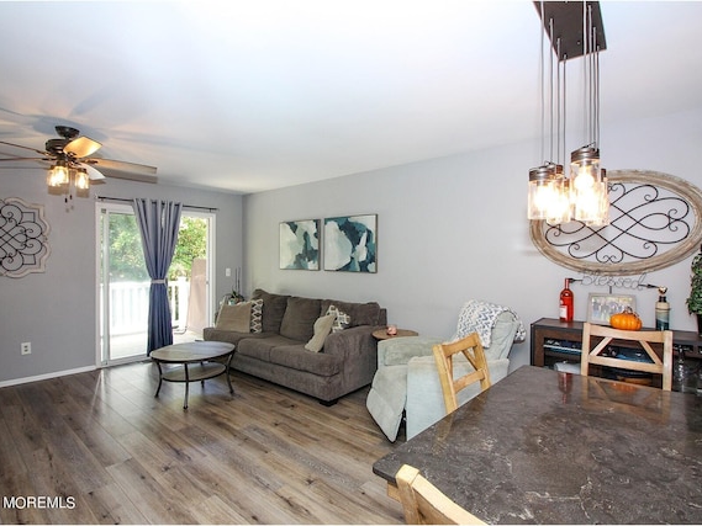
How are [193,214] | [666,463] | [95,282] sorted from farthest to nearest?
1. [193,214]
2. [95,282]
3. [666,463]

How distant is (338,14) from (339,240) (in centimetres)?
326

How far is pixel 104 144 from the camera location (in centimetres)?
342

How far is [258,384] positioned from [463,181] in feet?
9.85

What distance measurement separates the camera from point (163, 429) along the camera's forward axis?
299 centimetres

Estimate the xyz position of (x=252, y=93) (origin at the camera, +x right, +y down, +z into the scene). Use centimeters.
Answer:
(-63, -108, 238)

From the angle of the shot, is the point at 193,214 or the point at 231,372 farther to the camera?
the point at 193,214

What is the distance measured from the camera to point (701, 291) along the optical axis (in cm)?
247

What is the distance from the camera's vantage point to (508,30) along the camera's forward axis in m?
1.75

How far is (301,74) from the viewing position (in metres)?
2.14

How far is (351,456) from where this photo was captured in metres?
2.60

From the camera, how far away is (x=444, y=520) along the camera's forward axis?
62 centimetres

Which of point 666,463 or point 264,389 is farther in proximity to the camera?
point 264,389

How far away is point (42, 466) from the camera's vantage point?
8.06 ft

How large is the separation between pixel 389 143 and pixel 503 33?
5.48 ft

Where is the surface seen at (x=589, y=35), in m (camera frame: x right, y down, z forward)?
(1.08, -1.04, 1.71)

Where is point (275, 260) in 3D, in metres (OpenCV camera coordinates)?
(-1.14, -0.04, 5.67)

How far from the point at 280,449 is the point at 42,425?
2038mm

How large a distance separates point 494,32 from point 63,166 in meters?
2.99

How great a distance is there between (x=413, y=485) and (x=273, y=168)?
4090 mm

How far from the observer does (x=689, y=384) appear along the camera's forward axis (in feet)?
7.78

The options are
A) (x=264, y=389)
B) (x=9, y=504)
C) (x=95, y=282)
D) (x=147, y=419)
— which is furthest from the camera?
(x=95, y=282)

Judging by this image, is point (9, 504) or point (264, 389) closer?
point (9, 504)
